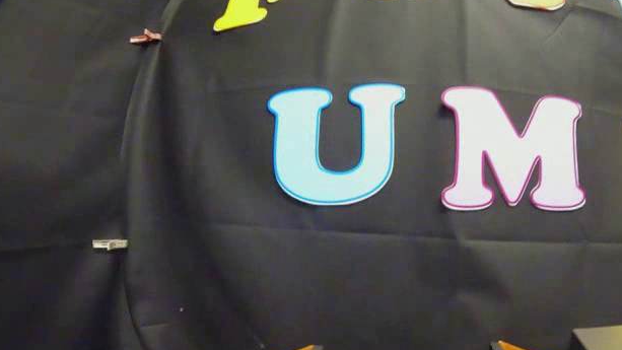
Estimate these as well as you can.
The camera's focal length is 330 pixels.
Of point (x=150, y=109) and point (x=575, y=340), the one with the larger depth is point (x=150, y=109).
The scene depth at point (x=531, y=71) is 57 cm.
Looking through the camera, point (x=264, y=124) is about 76 cm away.
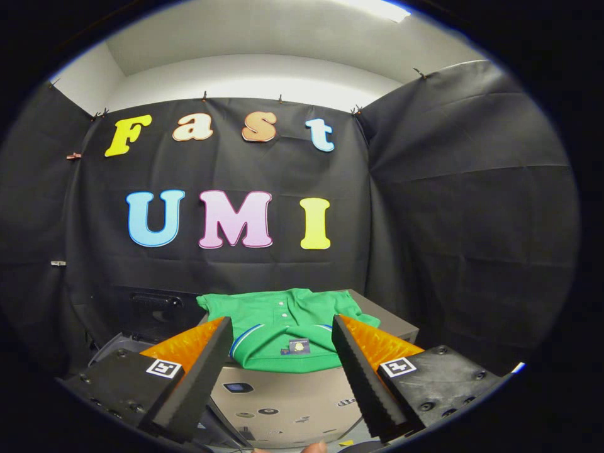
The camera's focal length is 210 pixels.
Of point (x=352, y=250) and point (x=427, y=132), the one with the larger depth is point (x=352, y=250).
The scene depth at point (x=294, y=338) is 28 cm.
Looking through the camera, point (x=150, y=294) is about 46 cm away.
